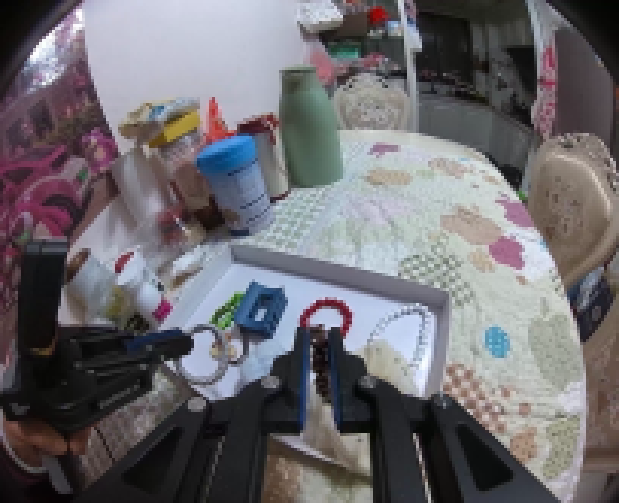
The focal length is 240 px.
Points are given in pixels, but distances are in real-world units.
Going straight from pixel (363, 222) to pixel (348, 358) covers 34 centimetres.
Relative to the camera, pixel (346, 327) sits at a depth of 27 centimetres.
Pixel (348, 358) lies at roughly 10 centimetres from the camera.
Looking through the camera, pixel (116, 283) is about 32 centimetres away.
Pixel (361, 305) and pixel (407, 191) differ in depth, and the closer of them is pixel (361, 305).
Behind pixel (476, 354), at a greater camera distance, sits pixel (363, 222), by 19 centimetres.
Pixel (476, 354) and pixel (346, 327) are 16 centimetres apart.
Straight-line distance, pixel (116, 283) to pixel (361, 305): 41 centimetres.
